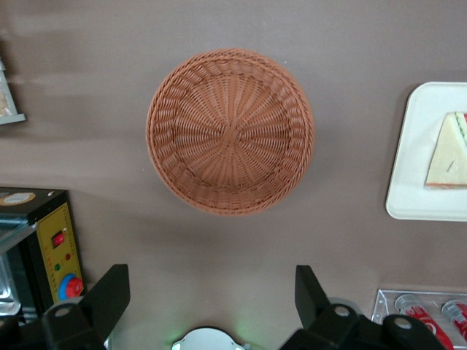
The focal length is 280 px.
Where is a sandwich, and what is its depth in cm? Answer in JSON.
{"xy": [446, 153], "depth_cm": 53.2}
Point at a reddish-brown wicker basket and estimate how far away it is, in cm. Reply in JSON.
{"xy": [231, 130], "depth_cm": 53.0}
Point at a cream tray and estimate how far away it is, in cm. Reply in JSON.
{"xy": [416, 168], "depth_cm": 54.6}
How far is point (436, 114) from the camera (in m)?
0.510
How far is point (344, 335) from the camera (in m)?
0.091
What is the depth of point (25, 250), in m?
0.504
